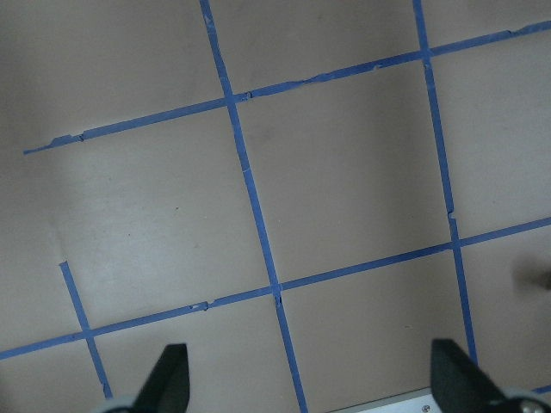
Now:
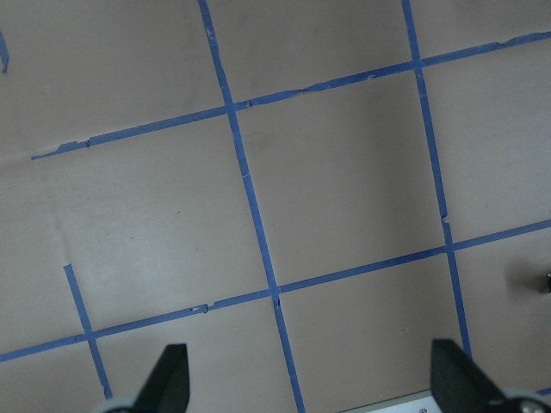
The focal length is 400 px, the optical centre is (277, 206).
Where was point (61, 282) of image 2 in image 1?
[57, 280]
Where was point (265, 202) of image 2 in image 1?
[266, 198]
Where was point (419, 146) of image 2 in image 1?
[426, 140]
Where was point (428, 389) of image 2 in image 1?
[429, 387]
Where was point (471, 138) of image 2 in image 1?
[480, 132]
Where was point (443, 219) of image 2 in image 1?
[450, 215]
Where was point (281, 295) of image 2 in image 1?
[282, 293]
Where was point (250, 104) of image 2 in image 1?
[251, 96]
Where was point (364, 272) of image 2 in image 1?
[368, 269]
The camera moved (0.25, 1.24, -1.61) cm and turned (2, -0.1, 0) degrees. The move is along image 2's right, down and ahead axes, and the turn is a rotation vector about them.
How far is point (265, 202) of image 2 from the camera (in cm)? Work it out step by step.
Same point in image 1: (266, 198)
Lens distortion: small
Without the rotation = (266, 198) rotated by (-2, 0.1, 0) degrees = (267, 212)
Parallax in y = 212 − 202 = 10 px
Pixels from centre = 212 − 206 = 6 px
Depth = (focal length × move down − pixels from centre × move ahead) / parallax = (400 × 1.24 − 6 × (-1.61)) / 10 = (496 − (-9.66)) / 10 = 505.66 / 10 = 50.6 cm
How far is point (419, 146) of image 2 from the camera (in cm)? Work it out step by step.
Same point in image 1: (426, 140)
Lens distortion: small
Without the rotation = (426, 140) rotated by (-2, 0.1, 0) degrees = (426, 154)
Parallax in y = 154 − 146 = 8 px, too small to triangulate
Depth by eye ≈ 50.9 cm
